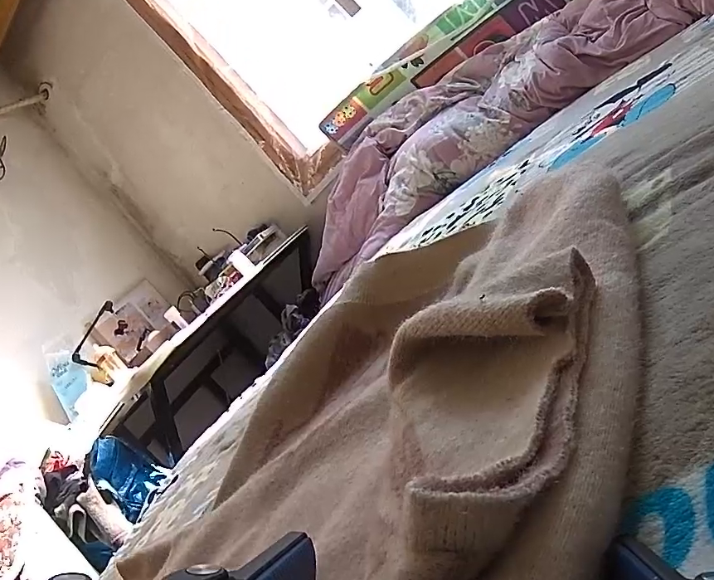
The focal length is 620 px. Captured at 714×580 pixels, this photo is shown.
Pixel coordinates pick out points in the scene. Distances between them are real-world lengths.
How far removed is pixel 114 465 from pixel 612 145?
4.613 ft

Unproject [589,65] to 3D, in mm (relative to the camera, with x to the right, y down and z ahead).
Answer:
(498, -526, 1271)

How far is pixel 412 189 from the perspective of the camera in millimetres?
1574

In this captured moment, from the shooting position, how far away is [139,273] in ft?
8.149

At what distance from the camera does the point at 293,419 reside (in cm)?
47.5

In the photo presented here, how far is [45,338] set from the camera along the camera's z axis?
6.707 ft

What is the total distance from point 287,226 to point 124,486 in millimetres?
1146

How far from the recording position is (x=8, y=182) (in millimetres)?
2268

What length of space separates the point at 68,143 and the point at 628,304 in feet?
9.255

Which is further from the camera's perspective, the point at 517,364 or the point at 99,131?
the point at 99,131

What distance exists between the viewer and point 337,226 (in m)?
1.904

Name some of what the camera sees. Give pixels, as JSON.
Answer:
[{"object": "dark desk", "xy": [220, 335]}]

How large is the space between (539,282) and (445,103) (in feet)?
4.963

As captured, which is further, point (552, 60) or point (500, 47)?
point (500, 47)

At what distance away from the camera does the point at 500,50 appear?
1.610 metres

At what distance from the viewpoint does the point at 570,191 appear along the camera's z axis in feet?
1.130

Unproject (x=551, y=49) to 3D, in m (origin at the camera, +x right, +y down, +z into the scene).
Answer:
(0.431, -0.586, 1.342)

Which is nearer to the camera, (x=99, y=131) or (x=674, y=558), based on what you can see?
(x=674, y=558)
